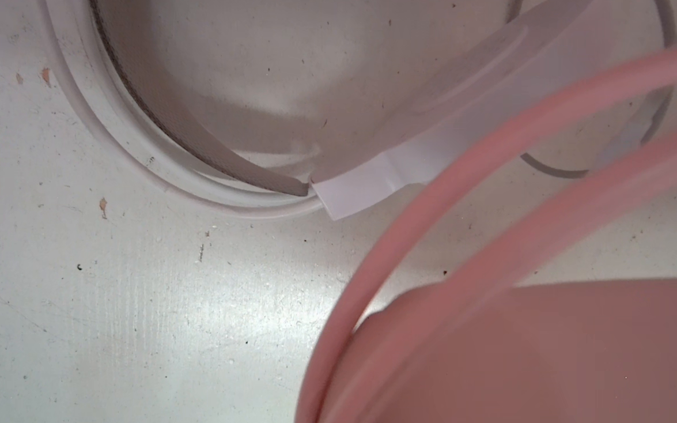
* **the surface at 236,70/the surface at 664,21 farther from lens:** The surface at 664,21
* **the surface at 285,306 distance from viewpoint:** 24cm
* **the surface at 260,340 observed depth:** 24cm
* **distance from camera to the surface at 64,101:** 19cm
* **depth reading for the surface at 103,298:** 21cm
